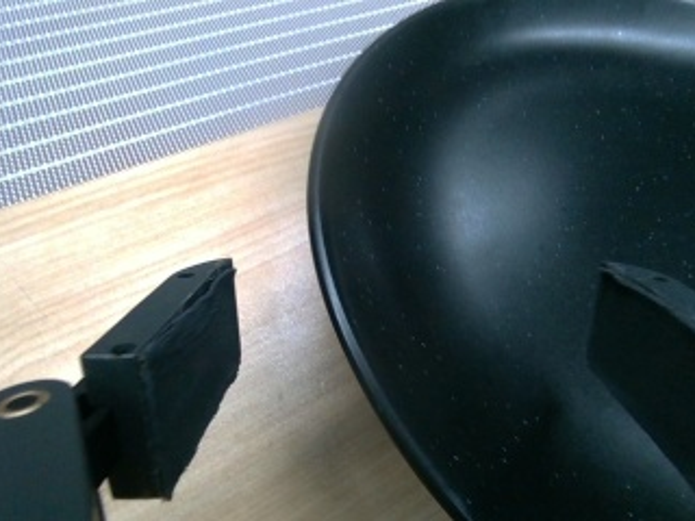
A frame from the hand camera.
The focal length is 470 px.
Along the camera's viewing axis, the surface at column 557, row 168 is 164mm out.
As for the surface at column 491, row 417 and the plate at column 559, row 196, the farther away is the plate at column 559, row 196.
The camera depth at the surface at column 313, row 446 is 128mm.
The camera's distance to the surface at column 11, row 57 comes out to 201mm.
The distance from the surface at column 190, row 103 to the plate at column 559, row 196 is 147mm.
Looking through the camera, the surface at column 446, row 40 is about 160mm away.
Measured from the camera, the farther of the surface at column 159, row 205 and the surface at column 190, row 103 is the surface at column 190, row 103.
